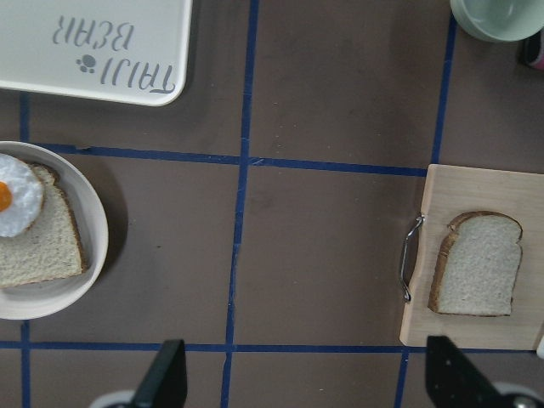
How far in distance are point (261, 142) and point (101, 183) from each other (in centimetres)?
18.8

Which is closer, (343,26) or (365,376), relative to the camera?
(343,26)

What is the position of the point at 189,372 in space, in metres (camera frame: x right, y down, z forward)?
(-0.106, 0.213, 0.499)

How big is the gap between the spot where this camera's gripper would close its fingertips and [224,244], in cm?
32.5

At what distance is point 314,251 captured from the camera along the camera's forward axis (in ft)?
1.61

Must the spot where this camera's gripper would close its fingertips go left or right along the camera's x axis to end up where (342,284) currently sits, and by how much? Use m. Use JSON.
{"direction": "right", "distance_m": 0.075}

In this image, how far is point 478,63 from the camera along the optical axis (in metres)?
0.47

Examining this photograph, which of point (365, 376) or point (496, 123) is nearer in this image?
point (496, 123)

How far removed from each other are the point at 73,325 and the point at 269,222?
267mm

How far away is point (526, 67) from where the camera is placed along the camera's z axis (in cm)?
48.0

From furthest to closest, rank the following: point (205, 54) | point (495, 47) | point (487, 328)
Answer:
1. point (487, 328)
2. point (495, 47)
3. point (205, 54)

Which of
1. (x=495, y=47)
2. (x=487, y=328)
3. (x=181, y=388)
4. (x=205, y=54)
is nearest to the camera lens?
(x=181, y=388)

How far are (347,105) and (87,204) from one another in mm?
318

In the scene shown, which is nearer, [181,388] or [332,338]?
[181,388]

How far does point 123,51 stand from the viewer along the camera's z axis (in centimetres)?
42.9

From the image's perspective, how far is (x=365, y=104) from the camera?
1.534ft

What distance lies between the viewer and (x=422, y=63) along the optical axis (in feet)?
1.53

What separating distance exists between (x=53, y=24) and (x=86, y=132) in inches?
4.57

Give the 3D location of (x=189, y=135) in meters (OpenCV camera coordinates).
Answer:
(-0.097, -0.078, 0.452)

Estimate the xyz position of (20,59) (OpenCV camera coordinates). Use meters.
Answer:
(-0.270, -0.154, 0.420)

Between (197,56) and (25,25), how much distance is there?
0.18 m

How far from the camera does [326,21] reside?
1.468 feet

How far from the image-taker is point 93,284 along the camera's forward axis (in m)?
0.47

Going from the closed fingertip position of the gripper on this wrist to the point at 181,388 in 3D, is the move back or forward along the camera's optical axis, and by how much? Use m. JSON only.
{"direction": "back", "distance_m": 0.021}

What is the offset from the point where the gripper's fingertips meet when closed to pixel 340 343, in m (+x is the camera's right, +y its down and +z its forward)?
(0.075, 0.124, 0.354)

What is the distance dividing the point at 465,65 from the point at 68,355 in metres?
0.59

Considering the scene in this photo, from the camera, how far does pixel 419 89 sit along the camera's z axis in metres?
0.47
